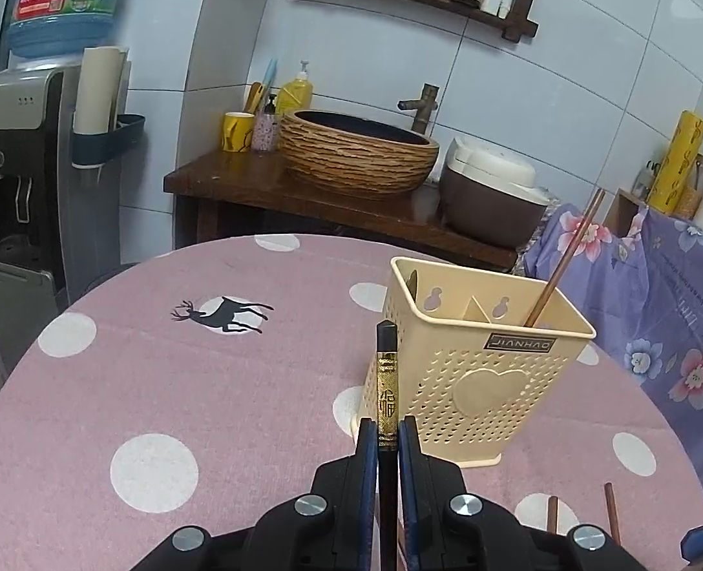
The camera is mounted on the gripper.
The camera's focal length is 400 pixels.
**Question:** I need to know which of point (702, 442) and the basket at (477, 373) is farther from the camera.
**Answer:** Point (702, 442) is the farther one.

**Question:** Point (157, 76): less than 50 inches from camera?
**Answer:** yes

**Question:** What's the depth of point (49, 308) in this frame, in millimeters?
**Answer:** About 675 millimeters.

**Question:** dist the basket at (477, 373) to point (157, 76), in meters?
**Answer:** Best guess: 0.893 meters.

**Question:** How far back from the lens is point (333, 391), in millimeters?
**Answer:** 357 millimeters, roughly.

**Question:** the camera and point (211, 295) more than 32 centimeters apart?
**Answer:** yes

